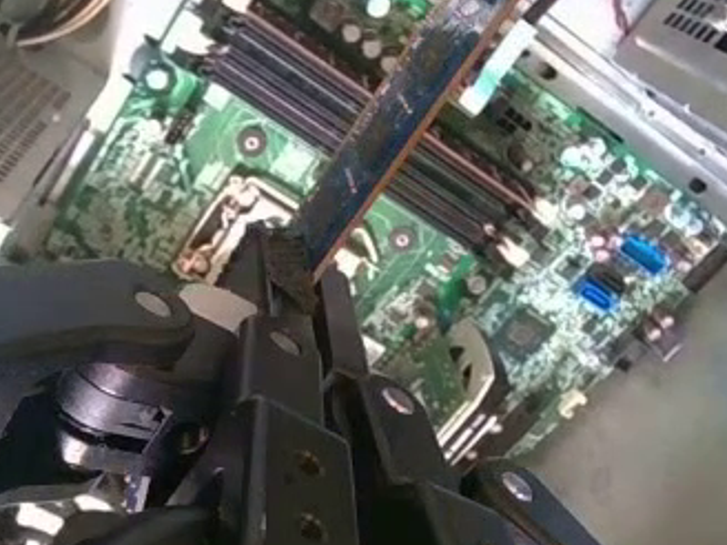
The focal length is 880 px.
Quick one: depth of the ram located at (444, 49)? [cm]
Somewhere near 15.1 cm.
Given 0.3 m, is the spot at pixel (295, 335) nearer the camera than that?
yes
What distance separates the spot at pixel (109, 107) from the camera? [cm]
34.2 cm.
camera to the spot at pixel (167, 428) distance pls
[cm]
11.0 cm from the camera.
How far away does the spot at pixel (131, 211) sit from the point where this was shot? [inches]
Maybe 14.0 in.
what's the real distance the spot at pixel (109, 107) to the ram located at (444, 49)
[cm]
Looks like 22.4 cm.
